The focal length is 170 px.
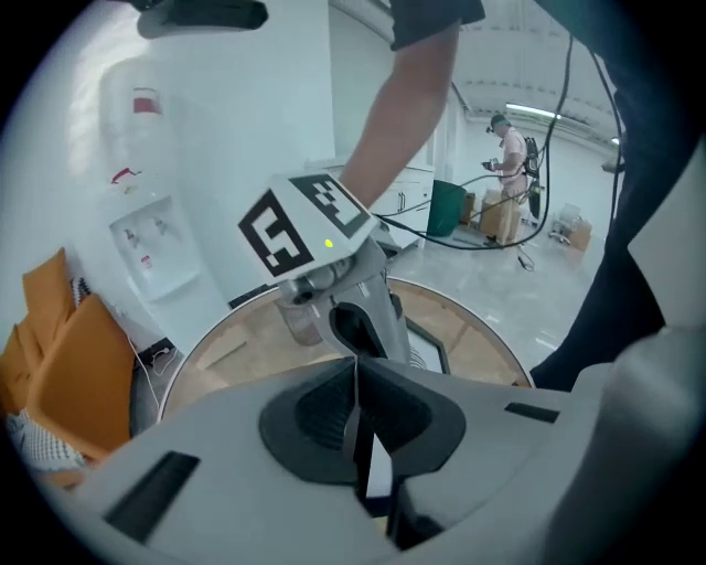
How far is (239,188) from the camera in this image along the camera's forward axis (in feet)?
2.359

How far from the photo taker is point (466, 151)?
302.5 centimetres

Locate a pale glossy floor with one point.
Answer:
[519,283]

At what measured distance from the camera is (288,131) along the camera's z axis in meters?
0.751

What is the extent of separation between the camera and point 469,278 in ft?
5.127

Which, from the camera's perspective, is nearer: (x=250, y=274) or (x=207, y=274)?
(x=207, y=274)

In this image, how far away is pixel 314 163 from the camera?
35.44 inches

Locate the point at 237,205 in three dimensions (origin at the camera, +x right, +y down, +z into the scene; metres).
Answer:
(-0.642, -0.398, 0.751)

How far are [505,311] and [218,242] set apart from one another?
2.220 meters

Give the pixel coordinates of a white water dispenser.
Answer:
(142, 222)

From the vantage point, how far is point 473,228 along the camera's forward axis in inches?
106.07

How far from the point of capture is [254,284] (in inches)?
39.27

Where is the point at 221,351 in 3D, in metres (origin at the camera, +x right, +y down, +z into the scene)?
(-0.293, 0.158, 0.287)

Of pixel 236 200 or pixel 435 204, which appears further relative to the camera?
pixel 435 204

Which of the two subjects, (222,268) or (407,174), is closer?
(222,268)

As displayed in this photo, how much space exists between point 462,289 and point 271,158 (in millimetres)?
1825

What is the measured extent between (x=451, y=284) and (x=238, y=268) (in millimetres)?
1755

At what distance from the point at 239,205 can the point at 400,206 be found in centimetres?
103.3

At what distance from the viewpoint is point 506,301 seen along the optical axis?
1.295 meters
